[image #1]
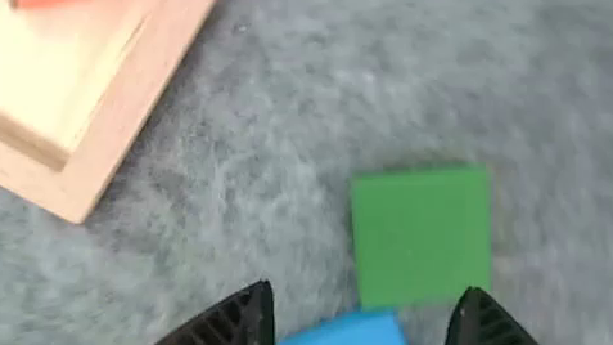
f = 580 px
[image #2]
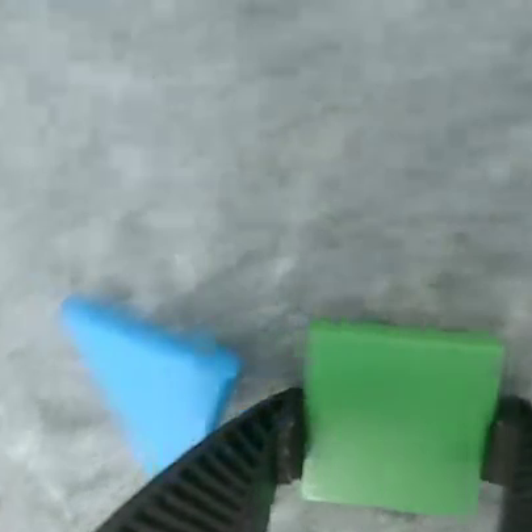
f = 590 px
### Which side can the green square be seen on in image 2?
right

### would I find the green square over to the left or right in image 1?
right

